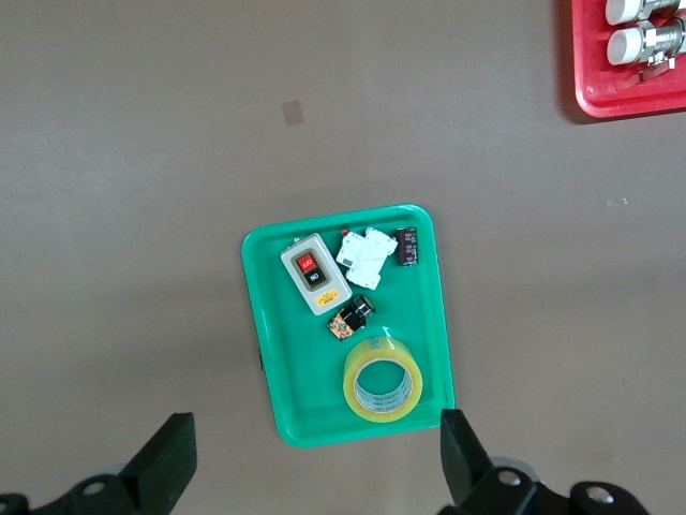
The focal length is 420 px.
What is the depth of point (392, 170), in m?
0.575
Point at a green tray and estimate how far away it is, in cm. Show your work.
Position in the image: (303, 356)
Edges: (333, 214), (369, 437)
Apparent span = sqrt((369 - 333)**2 + (437 - 214)**2) = 226 px
Real span ~ 33.1 cm
Distance from the camera = focal length * real span / apparent span = 420 * 33.1 / 226 = 61.5 cm
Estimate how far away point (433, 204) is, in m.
0.584
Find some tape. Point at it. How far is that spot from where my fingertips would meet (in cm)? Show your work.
Where the fingertips would meet: pixel (320, 419), depth ~ 16.4 cm
Tape: pixel (389, 407), depth ~ 59.1 cm
Ahead = object depth - fingertip depth = 59.1 - 16.4 = 42.7 cm
Right of the fingertips ~ 7.2 cm
Down from the fingertips ~ 14.4 cm
Distance = sqrt(ahead**2 + right**2 + down**2) = sqrt(42.7**2 + 7.2**2 + 14.4**2) = 45.6 cm
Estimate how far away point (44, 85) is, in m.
0.546
